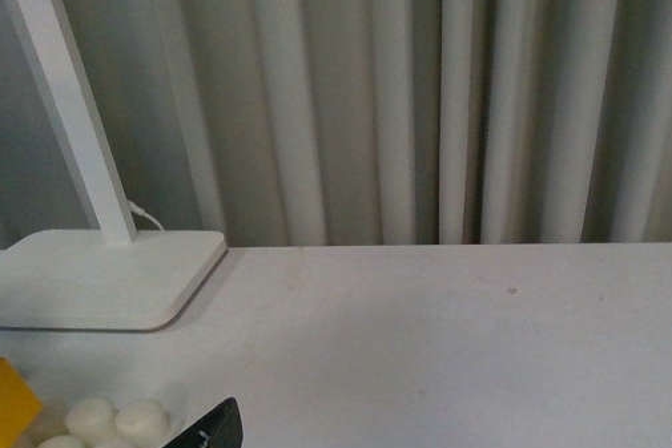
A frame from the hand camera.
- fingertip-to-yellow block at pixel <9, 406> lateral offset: 19 cm to the left.
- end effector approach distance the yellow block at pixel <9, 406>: 11 cm.
